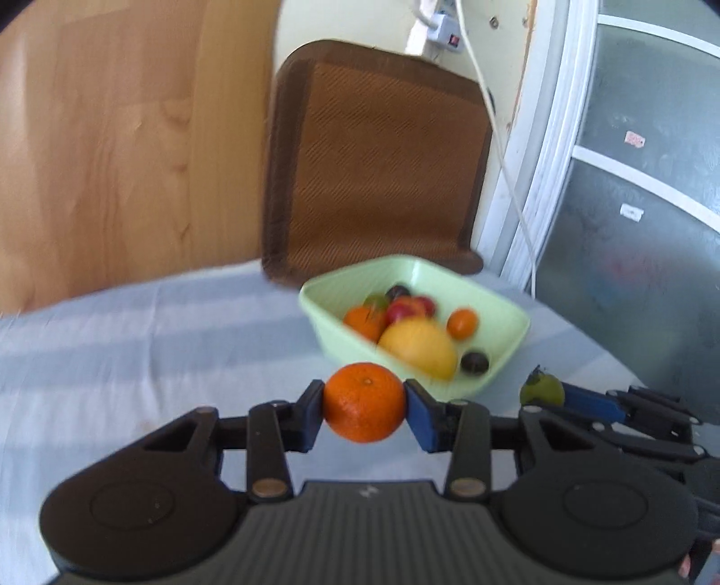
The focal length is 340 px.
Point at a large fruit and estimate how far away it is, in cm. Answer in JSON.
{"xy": [418, 342], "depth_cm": 23.5}
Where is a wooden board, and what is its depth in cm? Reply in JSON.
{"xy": [133, 108], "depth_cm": 24.5}
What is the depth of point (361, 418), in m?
0.126
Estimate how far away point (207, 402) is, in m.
0.222
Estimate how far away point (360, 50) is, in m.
0.311
